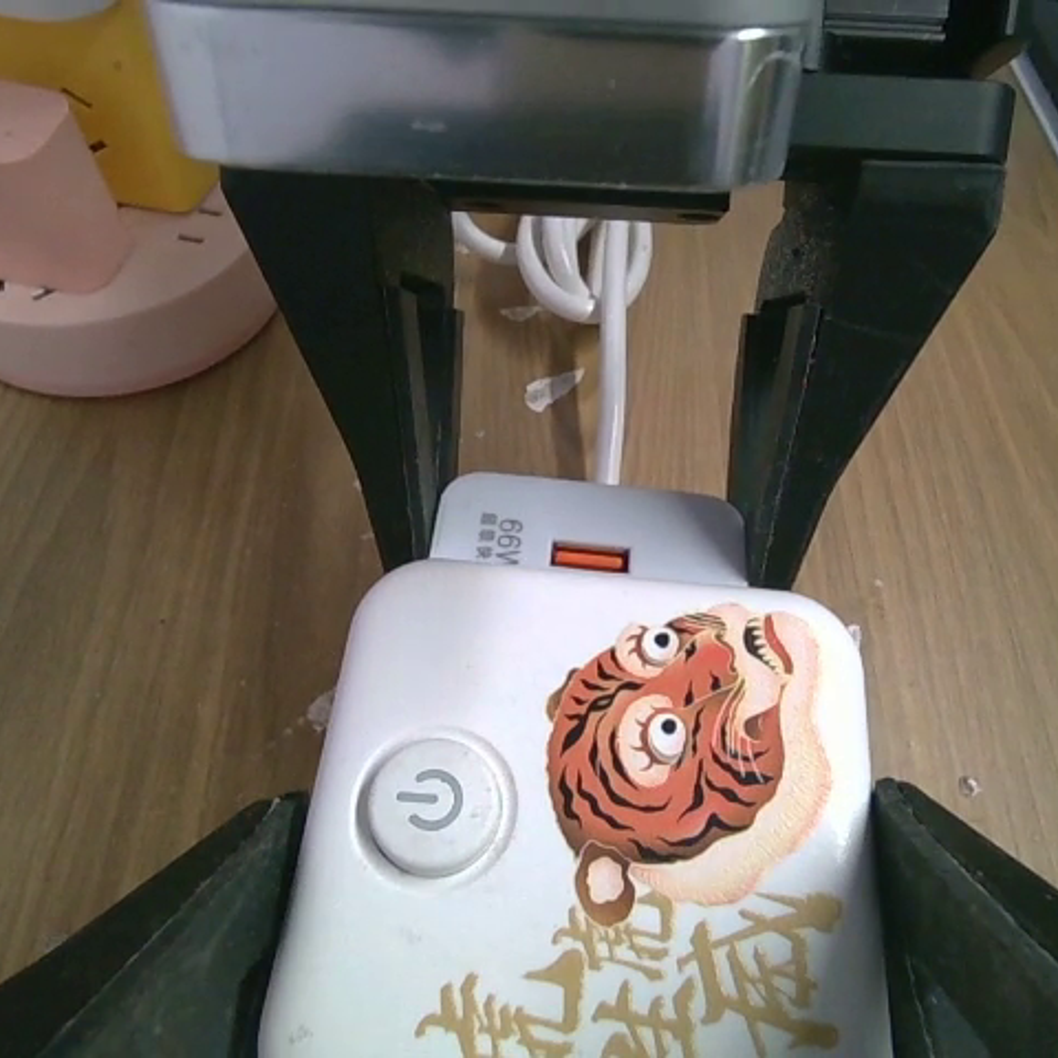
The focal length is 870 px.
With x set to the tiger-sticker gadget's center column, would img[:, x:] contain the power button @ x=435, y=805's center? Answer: no
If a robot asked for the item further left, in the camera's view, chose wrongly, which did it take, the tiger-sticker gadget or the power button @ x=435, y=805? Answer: the tiger-sticker gadget
